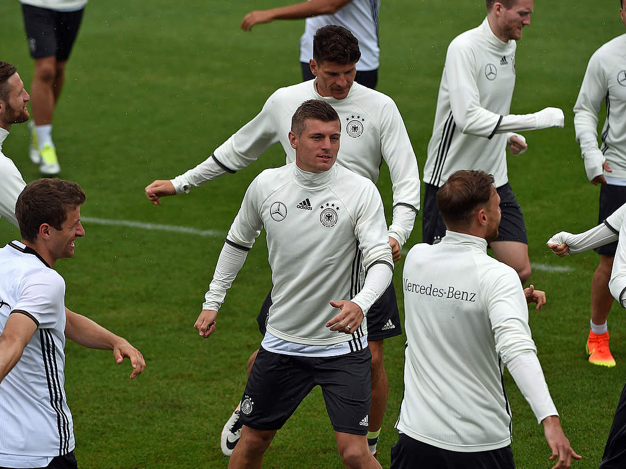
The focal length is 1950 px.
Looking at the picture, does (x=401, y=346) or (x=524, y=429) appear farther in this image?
(x=401, y=346)

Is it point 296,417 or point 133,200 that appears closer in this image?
point 296,417

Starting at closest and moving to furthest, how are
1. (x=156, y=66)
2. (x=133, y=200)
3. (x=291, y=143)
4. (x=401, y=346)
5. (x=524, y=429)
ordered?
1. (x=291, y=143)
2. (x=524, y=429)
3. (x=401, y=346)
4. (x=133, y=200)
5. (x=156, y=66)

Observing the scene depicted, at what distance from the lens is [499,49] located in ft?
43.2

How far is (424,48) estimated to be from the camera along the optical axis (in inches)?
1267

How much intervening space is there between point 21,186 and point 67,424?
2.12 metres

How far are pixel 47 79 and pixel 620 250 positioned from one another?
13.3 meters

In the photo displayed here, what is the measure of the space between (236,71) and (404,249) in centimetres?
1206

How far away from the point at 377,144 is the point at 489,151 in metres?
2.12

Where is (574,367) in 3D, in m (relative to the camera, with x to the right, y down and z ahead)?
(1.88, 0.96, 14.01)

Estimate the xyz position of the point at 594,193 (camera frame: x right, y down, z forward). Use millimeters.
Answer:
(3081, -449, 21347)

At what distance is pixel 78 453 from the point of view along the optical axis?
11.9m

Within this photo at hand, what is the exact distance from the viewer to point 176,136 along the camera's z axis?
25.6 meters

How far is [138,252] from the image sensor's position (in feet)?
61.7

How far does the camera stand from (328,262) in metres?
9.73

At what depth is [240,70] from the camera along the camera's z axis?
101 feet

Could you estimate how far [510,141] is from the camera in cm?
1315

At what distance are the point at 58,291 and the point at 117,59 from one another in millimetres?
24290

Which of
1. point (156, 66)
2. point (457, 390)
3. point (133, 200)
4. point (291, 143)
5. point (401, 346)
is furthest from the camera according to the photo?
point (156, 66)

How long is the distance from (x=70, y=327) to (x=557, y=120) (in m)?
4.13

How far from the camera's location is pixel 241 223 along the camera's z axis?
1032 cm

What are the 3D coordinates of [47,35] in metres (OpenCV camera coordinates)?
(-2.88, -2.16, 21.14)
